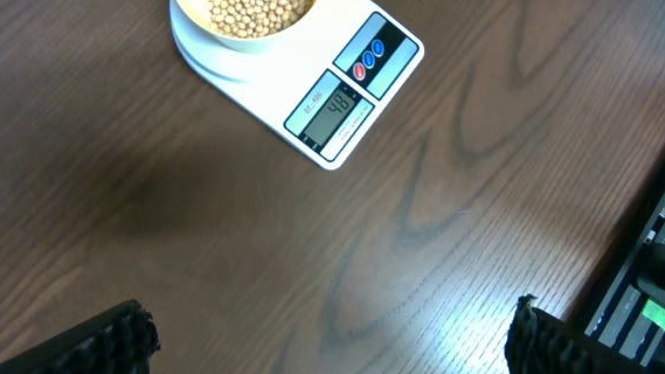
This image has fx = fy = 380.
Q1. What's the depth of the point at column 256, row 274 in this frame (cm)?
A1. Somewhere near 33.8 centimetres.

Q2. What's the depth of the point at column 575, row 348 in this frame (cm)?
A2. Somewhere near 7.3 centimetres.

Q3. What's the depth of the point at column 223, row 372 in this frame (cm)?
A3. Somewhere near 32.4 centimetres.

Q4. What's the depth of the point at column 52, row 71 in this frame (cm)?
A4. Somewhere near 35.9 centimetres.

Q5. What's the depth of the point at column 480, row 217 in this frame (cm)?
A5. Somewhere near 35.3 centimetres.

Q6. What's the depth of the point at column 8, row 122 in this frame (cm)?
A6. Somewhere near 35.0 centimetres.

